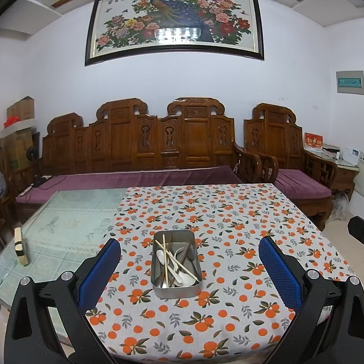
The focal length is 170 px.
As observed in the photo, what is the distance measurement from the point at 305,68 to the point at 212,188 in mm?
1872

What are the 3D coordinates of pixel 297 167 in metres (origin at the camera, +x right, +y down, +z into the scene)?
(1.230, -0.170, 1.536)

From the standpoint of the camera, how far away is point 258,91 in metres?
1.419

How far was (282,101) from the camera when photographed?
1.435 meters

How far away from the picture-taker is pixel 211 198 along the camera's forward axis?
81.0cm

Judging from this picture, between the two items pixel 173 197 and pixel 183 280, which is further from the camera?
pixel 173 197

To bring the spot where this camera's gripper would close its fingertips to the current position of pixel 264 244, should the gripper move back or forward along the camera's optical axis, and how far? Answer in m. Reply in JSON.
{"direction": "back", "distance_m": 0.029}

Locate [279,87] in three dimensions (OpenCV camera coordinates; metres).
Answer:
(0.996, -1.010, 1.383)

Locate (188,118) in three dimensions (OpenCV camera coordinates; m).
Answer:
(0.056, -0.578, 1.495)

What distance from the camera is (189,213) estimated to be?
691 mm

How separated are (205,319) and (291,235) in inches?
17.38

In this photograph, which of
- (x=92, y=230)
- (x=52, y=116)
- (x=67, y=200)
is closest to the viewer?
(x=92, y=230)

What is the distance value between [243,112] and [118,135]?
1.209 metres

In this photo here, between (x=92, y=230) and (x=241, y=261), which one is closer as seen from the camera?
(x=241, y=261)

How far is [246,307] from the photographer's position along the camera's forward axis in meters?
0.303

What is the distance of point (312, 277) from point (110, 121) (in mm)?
1736

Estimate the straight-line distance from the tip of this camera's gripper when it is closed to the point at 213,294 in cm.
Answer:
33.2

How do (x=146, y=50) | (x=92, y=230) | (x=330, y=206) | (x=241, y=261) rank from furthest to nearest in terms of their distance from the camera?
1. (x=146, y=50)
2. (x=330, y=206)
3. (x=92, y=230)
4. (x=241, y=261)

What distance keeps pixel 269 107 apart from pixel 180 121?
90.4cm

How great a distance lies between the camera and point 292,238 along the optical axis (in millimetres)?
507

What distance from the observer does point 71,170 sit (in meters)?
1.555

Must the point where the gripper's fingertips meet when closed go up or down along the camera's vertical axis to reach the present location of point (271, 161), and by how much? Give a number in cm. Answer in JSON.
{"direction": "up", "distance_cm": 18.5}

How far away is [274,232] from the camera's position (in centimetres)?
54.9

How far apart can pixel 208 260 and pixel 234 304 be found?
6.34 inches

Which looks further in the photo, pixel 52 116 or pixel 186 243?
pixel 52 116

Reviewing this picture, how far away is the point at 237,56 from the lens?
50.76 inches

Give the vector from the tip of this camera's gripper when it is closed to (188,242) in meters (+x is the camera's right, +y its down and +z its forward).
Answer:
(0.014, 0.153, 0.402)
